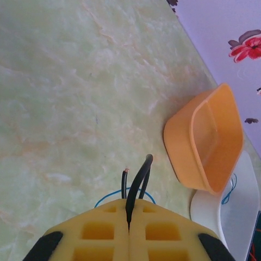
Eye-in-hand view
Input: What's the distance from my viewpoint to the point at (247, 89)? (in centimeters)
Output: around 63.9 cm
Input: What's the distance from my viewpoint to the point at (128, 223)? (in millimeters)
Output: around 71 mm
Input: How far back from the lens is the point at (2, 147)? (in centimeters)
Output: around 19.9 cm
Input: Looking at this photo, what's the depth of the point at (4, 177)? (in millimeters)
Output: around 196 mm
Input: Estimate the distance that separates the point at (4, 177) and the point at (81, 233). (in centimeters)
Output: around 16.6 cm
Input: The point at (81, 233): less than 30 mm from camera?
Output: nope
